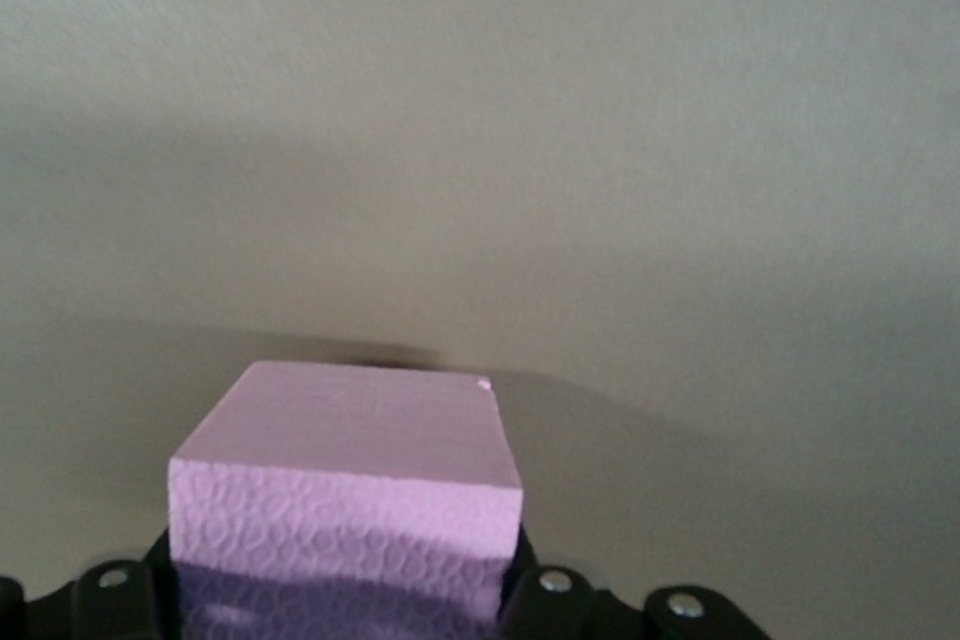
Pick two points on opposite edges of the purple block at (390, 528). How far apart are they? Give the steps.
Real size ≈ 5.8 cm
Endpoints: (171, 528), (518, 528)
Apparent size = 518 − 171 = 347 px
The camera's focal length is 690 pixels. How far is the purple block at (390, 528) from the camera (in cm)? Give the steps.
Distance from the camera = focal length × real size ÷ apparent size = 690 × 5.8 ÷ 347 = 11.5 cm
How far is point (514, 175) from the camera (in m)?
0.191
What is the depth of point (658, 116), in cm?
18.5
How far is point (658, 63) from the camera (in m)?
0.182
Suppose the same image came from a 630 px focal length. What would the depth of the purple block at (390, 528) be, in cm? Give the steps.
Distance from the camera = focal length × real size ÷ apparent size = 630 × 5.8 ÷ 347 = 10.5 cm
